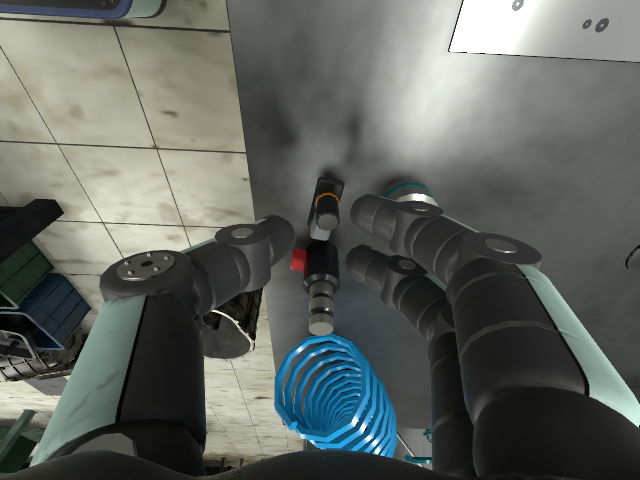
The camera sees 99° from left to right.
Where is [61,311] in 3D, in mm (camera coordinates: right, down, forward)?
(-1528, 423, 1616)

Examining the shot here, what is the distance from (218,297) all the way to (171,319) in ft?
0.102

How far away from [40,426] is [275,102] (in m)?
5.478

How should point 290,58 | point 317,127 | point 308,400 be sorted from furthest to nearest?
point 308,400
point 317,127
point 290,58

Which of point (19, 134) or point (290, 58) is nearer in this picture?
point (290, 58)

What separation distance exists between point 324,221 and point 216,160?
1.115 meters

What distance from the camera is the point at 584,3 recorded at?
0.443 feet

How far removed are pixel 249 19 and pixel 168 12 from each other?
1010 mm

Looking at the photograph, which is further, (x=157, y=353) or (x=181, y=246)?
(x=181, y=246)

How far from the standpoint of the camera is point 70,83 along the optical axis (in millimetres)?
970

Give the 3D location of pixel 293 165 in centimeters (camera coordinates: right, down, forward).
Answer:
(-1.9, -5.3, 19.4)

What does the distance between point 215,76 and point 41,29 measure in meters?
0.540

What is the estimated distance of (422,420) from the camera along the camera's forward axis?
539mm

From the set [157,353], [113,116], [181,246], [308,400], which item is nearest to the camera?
[157,353]

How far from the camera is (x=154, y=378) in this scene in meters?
0.057

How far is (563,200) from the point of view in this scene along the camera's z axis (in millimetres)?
210

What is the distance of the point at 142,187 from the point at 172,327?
4.663 ft

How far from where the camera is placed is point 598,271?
0.856 ft

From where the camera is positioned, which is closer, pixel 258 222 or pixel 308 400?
pixel 258 222

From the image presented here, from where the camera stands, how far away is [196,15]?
2.777ft

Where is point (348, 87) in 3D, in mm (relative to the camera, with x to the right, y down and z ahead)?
(17, -90, 161)

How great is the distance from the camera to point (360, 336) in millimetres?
340

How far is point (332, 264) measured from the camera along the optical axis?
8.61 inches
